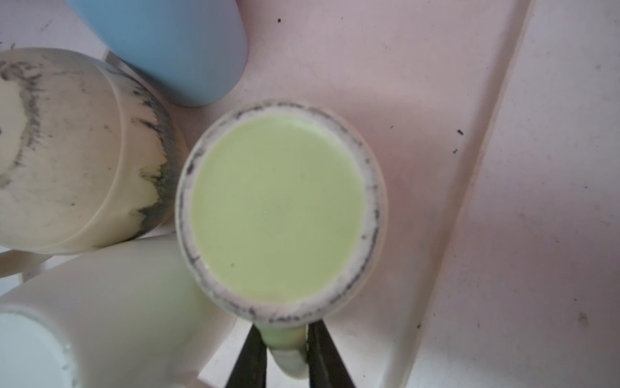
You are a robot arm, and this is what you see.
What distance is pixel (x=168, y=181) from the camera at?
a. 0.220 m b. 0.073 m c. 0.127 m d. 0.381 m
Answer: c.
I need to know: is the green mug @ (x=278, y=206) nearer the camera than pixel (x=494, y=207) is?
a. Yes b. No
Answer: a.
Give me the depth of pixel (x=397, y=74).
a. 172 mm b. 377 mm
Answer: a.
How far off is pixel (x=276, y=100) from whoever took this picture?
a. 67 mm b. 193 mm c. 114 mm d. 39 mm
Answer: a.
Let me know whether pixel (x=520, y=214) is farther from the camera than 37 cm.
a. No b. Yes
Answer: a.
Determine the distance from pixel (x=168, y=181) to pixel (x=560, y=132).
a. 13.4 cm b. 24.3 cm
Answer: b.
